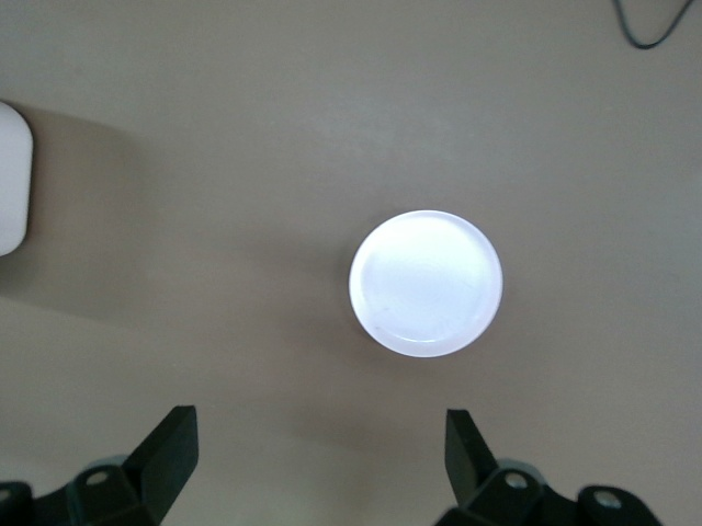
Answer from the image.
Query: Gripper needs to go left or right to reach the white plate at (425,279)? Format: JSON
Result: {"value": "right"}
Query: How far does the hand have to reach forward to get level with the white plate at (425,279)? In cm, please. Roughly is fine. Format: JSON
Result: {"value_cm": 37}
